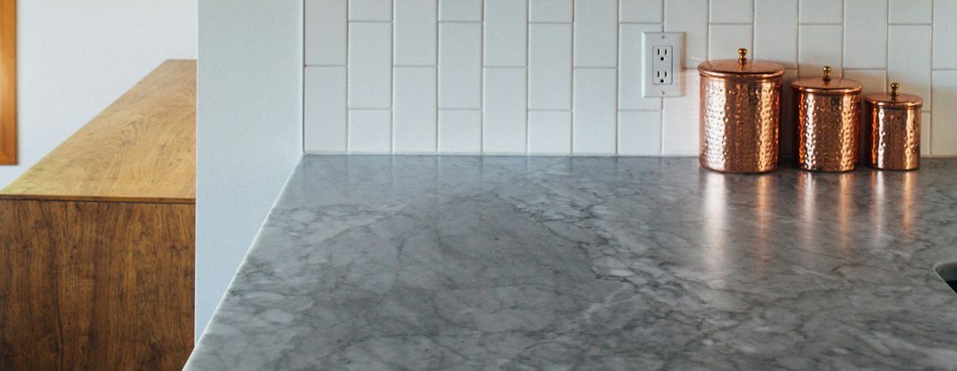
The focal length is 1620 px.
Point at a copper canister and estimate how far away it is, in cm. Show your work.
Position in the image: (740, 115)
Edges: (739, 172), (741, 49)
Apparent size = √((741 − 739)² + (172 − 49)²) = 123 px
Actual size ≈ 20.8 cm
Distance = focal length × actual size / apparent size = 1620 × 20.8 / 123 = 274.0 cm
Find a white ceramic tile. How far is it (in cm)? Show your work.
Position in the image: (634, 68)
Edges: (632, 24), (635, 109)
Apparent size = √((635 − 632)² + (109 − 24)²) = 85 px
Actual size ≈ 15.0 cm
Distance = focal length × actual size / apparent size = 1620 × 15.0 / 85 = 285.9 cm
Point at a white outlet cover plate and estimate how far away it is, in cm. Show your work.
Position in the image: (649, 64)
Edges: (659, 96), (663, 33)
Apparent size = √((663 − 659)² + (96 − 33)²) = 63 px
Actual size ≈ 11.2 cm
Distance = focal length × actual size / apparent size = 1620 × 11.2 / 63 = 288.0 cm
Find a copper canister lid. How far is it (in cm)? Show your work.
Position in the image: (741, 69)
Edges: (697, 67), (782, 70)
Apparent size = √((782 − 697)² + (70 − 67)²) = 85 px
Actual size ≈ 14.3 cm
Distance = focal length × actual size / apparent size = 1620 × 14.3 / 85 = 272.5 cm
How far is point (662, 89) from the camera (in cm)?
283.9
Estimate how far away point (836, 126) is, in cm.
273.2
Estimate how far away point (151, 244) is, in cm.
346.2
